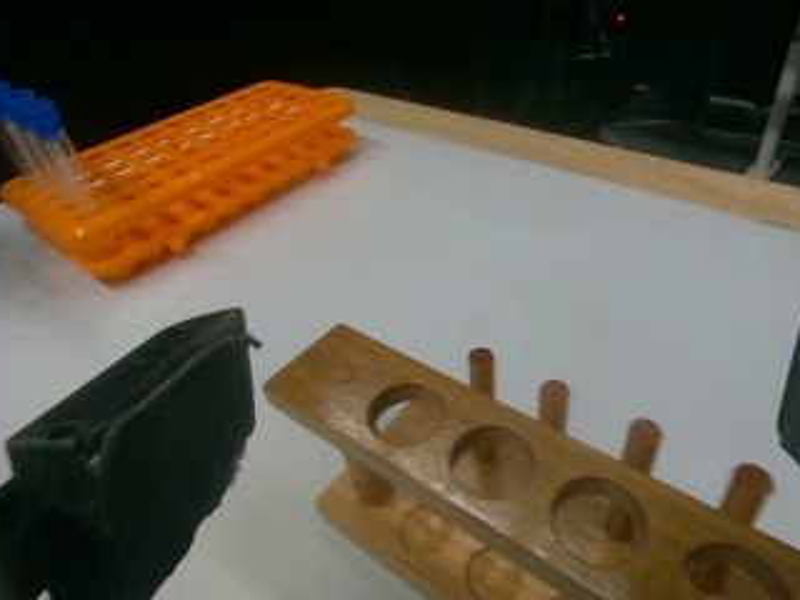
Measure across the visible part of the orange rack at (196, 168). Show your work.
Physical size ≈ 22.1 cm
Edge pixels: (43, 239), (337, 123)
Size in the image = √((337 - 43)² + (239 - 123)²) = 316 px
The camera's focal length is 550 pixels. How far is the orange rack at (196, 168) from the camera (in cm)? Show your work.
Distance = focal length × physical size / size in the image = 550 × 22.1 / 316 = 38.5 cm
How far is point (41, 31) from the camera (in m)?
0.916
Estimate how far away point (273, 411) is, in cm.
26.9
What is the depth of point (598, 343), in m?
0.288
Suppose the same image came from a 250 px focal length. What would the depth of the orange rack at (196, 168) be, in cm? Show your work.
Distance = focal length × physical size / size in the image = 250 × 22.1 / 316 = 17.5 cm
